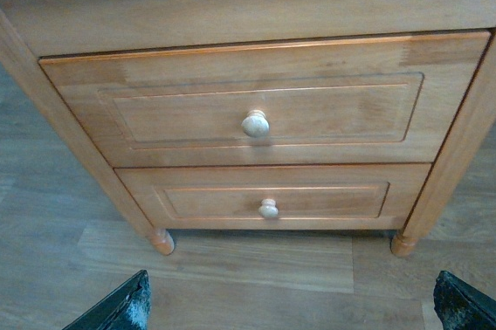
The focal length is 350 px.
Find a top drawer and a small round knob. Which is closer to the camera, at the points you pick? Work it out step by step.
Top drawer: pixel (58, 20), depth ≈ 27.2 cm
Small round knob: pixel (255, 123), depth ≈ 31.9 cm
Compare the depths: 27.2 < 31.9
Answer: top drawer
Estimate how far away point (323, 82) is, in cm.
29.8
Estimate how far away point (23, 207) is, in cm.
74.5
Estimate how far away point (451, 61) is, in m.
0.27
